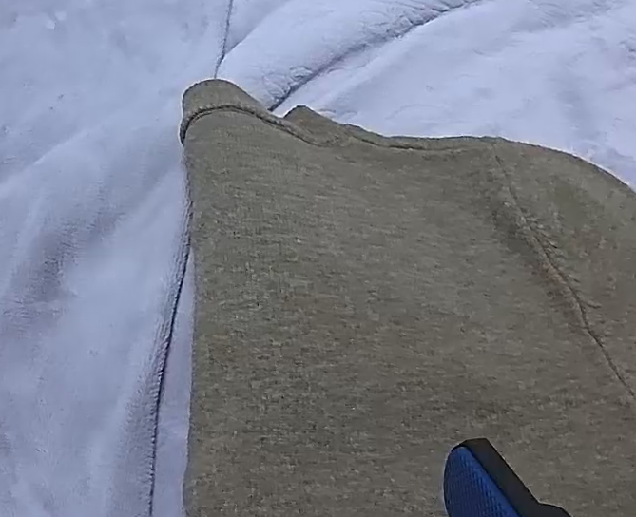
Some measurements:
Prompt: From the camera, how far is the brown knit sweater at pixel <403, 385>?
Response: Estimated at 0.200 metres.

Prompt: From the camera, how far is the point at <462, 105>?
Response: Estimated at 0.361 metres.

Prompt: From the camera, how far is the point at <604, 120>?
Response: Estimated at 0.369 metres.

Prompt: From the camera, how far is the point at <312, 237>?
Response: Estimated at 0.226 metres.

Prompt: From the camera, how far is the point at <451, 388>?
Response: Estimated at 0.203 metres.

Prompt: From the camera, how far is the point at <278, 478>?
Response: Estimated at 0.176 metres.

